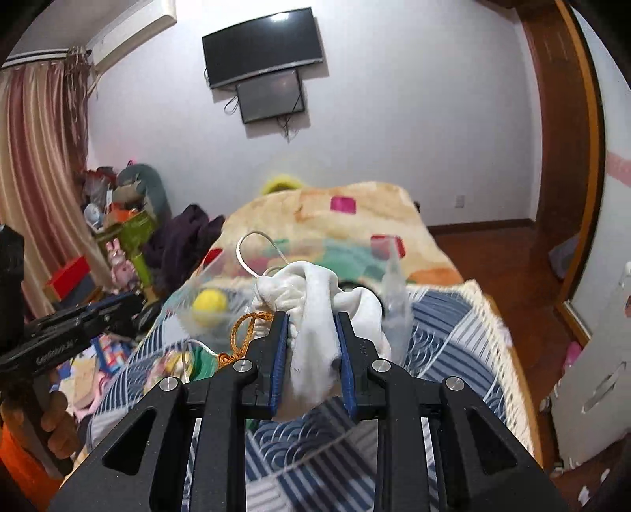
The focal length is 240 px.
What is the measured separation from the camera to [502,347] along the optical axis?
0.200 metres

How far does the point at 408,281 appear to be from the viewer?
47.5cm

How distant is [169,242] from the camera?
0.770 meters

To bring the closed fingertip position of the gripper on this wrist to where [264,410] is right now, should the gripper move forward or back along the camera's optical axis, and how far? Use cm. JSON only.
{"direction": "back", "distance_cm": 6.6}

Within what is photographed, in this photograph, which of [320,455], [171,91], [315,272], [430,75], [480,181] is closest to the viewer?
[315,272]

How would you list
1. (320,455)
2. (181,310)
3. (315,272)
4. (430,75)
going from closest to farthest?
(315,272) < (320,455) < (181,310) < (430,75)

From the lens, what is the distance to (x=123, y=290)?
0.927m

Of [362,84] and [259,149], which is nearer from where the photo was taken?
[362,84]

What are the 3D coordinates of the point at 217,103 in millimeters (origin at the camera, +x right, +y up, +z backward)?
(-590, 1025, -1253)

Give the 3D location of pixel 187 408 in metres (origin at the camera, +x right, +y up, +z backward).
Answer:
(-0.039, -0.047, -0.061)

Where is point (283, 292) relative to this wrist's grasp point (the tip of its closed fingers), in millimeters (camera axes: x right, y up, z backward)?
(-15, 20, 0)

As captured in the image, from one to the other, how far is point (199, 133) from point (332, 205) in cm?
121.3

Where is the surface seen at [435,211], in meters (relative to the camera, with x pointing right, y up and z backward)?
(0.917, 0.363, -1.568)

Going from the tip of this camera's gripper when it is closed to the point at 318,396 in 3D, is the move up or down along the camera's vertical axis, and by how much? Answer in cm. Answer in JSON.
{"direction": "down", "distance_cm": 2.1}

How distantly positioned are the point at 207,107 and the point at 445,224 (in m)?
1.874

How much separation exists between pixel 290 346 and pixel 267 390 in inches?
1.39

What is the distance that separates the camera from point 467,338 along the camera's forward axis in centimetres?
20.8

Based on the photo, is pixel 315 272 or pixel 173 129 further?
pixel 173 129

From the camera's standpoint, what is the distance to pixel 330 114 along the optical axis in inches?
50.60

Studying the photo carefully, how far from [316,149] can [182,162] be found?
3.099ft

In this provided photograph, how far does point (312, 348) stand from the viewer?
3.90 inches

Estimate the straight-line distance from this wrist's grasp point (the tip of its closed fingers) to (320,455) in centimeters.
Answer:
12.6

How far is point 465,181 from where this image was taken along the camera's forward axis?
142.1 cm

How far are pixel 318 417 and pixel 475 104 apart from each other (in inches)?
74.51

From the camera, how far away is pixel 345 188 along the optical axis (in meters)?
0.852

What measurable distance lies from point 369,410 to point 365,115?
1566 millimetres
